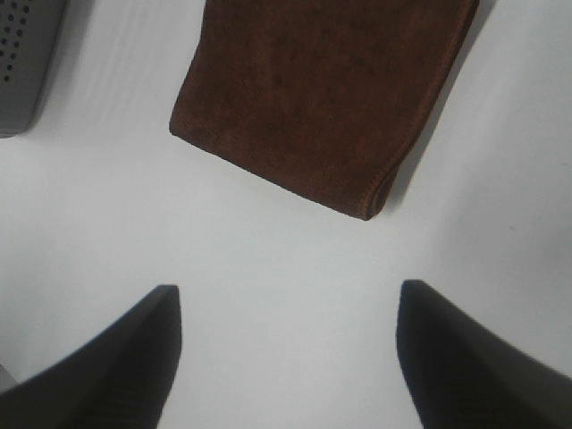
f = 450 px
the point at x=539, y=414 depth estimate (cm) ... 6.3
the point at x=496, y=365 z distance from camera (cm) ... 7.8
range delta the point at x=389, y=375 minus the point at x=459, y=395 (cm) ... 17.4
Distance (the point at x=496, y=365, the point at x=140, y=255) (cm) ... 31.7
the point at x=50, y=220 distance from viewpoint (cm) ... 41.0
